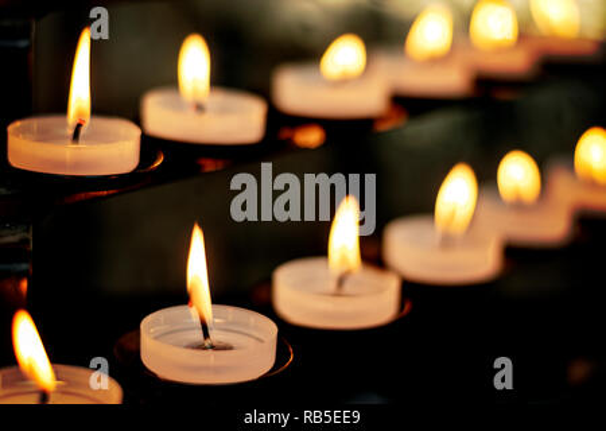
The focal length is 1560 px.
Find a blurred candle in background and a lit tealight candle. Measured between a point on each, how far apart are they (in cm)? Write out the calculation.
Blurred candle in background: pixel (202, 105), depth ≈ 49.7 cm
Lit tealight candle: pixel (206, 334), depth ≈ 44.3 cm
Gap across the image ≈ 6.9 cm
Depth gap = 49.7 - 44.3 = 5.4 cm
Total distance = sqrt(gap across the image^2 + depth gap^2) = sqrt(6.9^2 + 5.4^2) = 8.8 cm
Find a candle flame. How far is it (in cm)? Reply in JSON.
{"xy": [80, 84], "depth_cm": 44.4}
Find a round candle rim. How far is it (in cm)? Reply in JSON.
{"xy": [206, 352], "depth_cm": 43.1}
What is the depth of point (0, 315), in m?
0.447
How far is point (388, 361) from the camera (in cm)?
64.2
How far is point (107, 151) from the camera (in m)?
0.436
